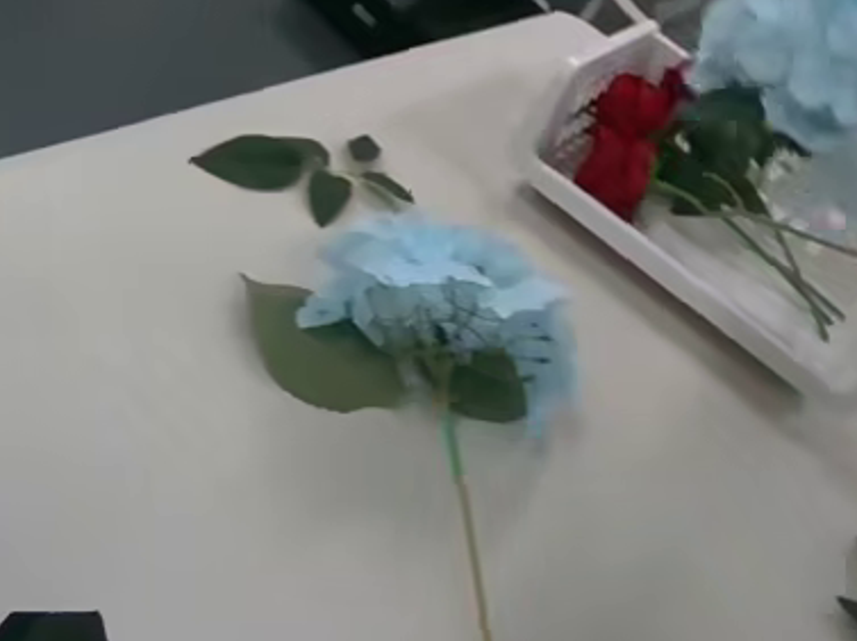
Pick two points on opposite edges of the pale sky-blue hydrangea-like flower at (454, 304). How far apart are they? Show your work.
Physical size ≈ 15.8 cm
Opposite edges: (325, 249), (574, 355)
Apparent size = √((574 - 325)² + (355 - 249)²) = 271 px
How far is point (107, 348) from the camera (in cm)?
45.9
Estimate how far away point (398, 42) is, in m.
2.37
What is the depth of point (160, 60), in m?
2.02
